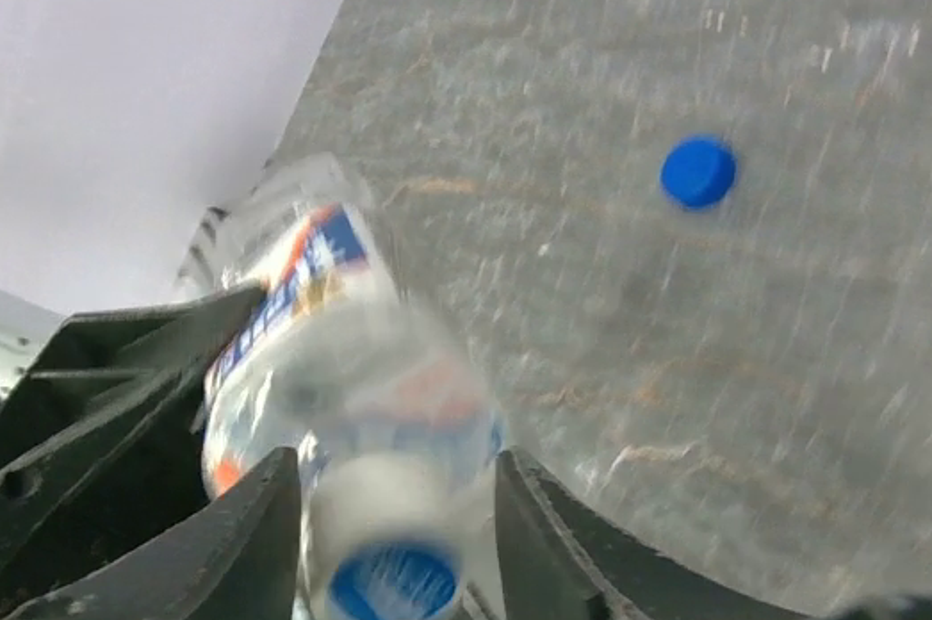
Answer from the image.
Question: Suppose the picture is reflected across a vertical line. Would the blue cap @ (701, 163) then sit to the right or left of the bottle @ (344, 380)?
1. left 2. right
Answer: 1

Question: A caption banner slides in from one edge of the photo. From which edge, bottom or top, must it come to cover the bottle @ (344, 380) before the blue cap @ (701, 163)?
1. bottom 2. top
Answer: 1

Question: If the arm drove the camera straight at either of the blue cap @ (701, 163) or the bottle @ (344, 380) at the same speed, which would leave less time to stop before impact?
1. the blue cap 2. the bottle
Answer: 2

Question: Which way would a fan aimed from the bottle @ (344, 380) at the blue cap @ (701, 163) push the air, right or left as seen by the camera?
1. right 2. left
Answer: 1

